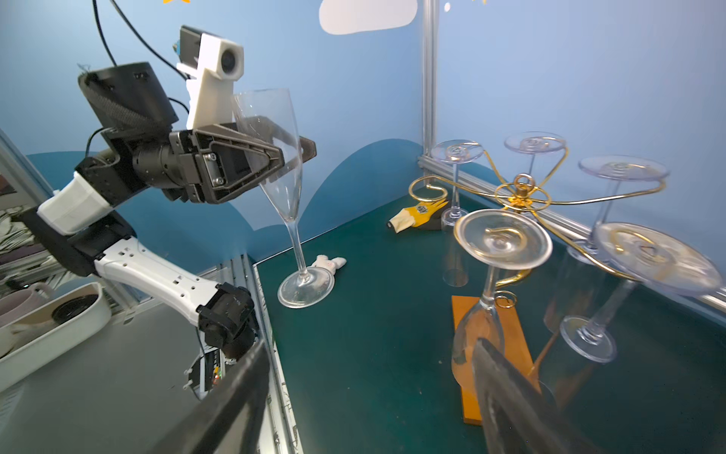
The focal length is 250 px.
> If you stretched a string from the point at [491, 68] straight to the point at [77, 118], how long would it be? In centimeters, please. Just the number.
96
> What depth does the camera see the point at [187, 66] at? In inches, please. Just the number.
10
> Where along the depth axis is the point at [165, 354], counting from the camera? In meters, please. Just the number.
0.55
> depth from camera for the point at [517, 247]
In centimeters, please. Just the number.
21
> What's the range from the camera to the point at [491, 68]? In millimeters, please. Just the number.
687
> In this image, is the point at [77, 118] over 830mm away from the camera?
no
